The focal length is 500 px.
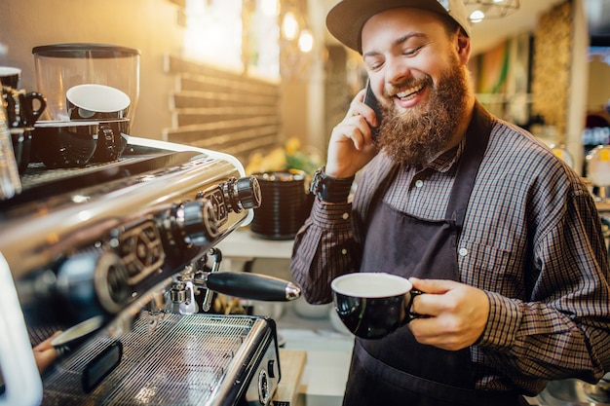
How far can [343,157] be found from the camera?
4.41 ft

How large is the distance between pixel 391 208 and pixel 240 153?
274cm

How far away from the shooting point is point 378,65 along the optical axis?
126 centimetres

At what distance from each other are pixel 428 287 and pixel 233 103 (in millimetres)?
3070

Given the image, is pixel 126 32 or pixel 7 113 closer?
pixel 7 113

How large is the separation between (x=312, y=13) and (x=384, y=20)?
5562 mm

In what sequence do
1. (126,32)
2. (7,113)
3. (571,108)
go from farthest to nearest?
(571,108) > (126,32) > (7,113)

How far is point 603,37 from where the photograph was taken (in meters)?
6.71

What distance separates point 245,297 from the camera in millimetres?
874

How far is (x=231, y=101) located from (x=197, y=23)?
97 centimetres

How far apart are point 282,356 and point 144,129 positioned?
1087mm

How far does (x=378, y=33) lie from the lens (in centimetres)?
123

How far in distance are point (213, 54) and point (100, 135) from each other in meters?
2.53

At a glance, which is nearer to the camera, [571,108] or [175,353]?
[175,353]

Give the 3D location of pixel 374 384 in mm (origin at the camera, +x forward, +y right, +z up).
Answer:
(1255, 176, -459)

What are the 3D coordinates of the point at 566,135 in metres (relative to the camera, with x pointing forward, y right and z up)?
(6.40, 3.38, 0.87)

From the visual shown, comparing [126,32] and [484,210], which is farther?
[126,32]

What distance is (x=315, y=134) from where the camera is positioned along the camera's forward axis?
7.18m

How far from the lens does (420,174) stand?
4.21ft

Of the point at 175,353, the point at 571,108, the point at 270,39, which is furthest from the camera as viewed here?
the point at 571,108

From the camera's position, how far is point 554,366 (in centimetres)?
101

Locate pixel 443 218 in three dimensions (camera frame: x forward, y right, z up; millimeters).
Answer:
(1188, 333, -37)

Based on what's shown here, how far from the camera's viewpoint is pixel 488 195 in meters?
1.13
